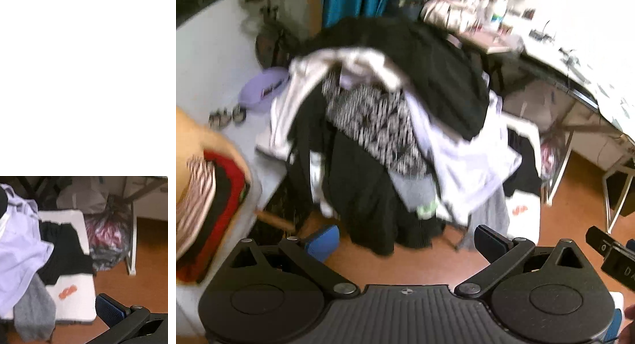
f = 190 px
The vector from the surface at (11, 243) to the pale lilac shirt @ (5, 261) has a length of 6 centimetres.
The vector from the grey garment @ (35, 313) to the surface at (135, 196) has a length of 103 centimetres.
The vector from the surface at (108, 256) to the surface at (152, 253) has a length of 47 centimetres.
The vector from the surface at (9, 251) to the surface at (59, 185) has a length of 90 centimetres.
Seen from the camera, of the grey garment @ (35, 313) and the surface at (135, 196) the further one is the surface at (135, 196).
Of the surface at (108, 256) and the surface at (9, 251), the lower depth value goes to the surface at (9, 251).
The distance between the lens and the pale lilac shirt @ (5, 261) is 51 centimetres.
